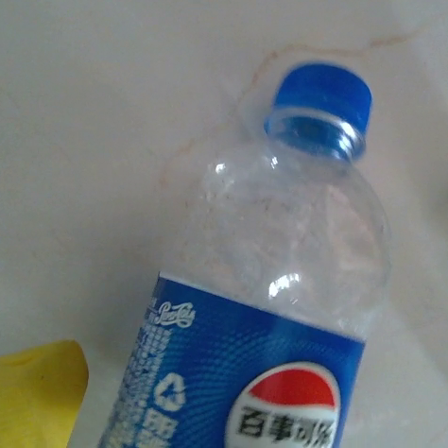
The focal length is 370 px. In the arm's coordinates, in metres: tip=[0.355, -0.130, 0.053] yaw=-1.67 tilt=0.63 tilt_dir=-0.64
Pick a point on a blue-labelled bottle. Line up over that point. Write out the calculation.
Blue-labelled bottle: pixel (248, 353)
Where the gripper would land: (270, 358)
Error right in the image: about -0.012 m
Error up in the image: about 0.008 m
Image right, in the arm's axes = (cos(yaw), sin(yaw)) = (cos(-1.67), sin(-1.67)) = (-0.099, -0.995)
Image up, in the arm's axes = (-sin(yaw), cos(yaw)) = (0.995, -0.099)
Move = error right * image right + error up * image up = -0.012 * (-0.099, -0.995) + 0.008 * (0.995, -0.099) = (0.009, 0.011) m
Target = tip + move = (0.355, -0.130) + (0.009, 0.011) = (0.364, -0.119) m
Distance to move = sqrt(0.009^2 + 0.011^2) = 0.014 m
Lined up before the move (within 0.02 m)? 0.014 < 0.02, so yes
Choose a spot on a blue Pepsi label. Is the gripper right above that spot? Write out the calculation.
Blue Pepsi label: pixel (224, 372)
Where the gripper would land: (270, 358)
Error right in the image: about -0.017 m
Error up in the image: about 0.004 m
Image right, in the arm's axes = (cos(yaw), sin(yaw)) = (cos(-1.67), sin(-1.67)) = (-0.099, -0.995)
Image up, in the arm's axes = (-sin(yaw), cos(yaw)) = (0.995, -0.099)
Move = error right * image right + error up * image up = -0.017 * (-0.099, -0.995) + 0.004 * (0.995, -0.099) = (0.006, 0.017) m
Target = tip + move = (0.355, -0.130) + (0.006, 0.017) = (0.361, -0.113) m
Distance to move = sqrt(0.006^2 + 0.017^2) = 0.018 m
Lined up (within 0.02 m)? 0.018 < 0.02, so yes
